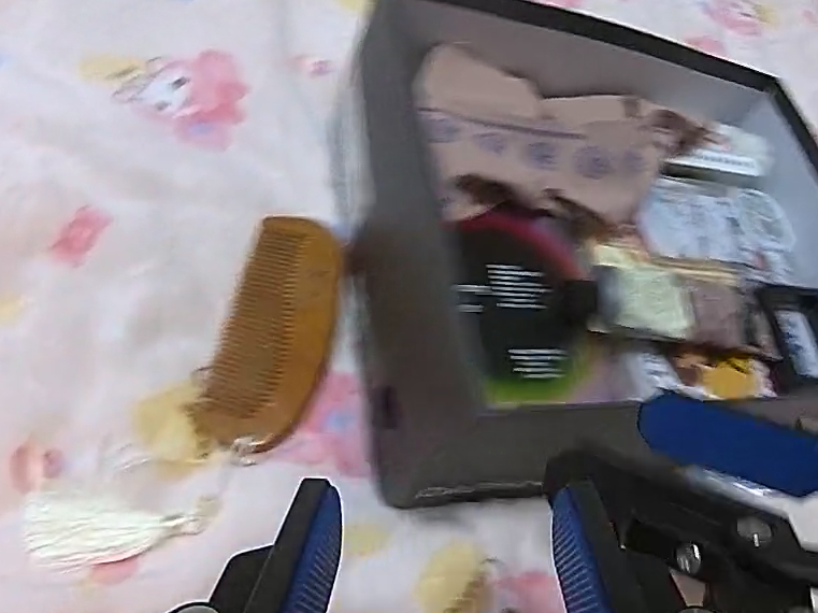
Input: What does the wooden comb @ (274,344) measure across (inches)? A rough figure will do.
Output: 2 in.
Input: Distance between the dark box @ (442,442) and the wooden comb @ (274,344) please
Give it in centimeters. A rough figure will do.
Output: 10 cm.
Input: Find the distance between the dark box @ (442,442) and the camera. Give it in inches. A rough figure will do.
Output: 9 in.
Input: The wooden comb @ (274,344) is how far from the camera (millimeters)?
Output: 283 mm.
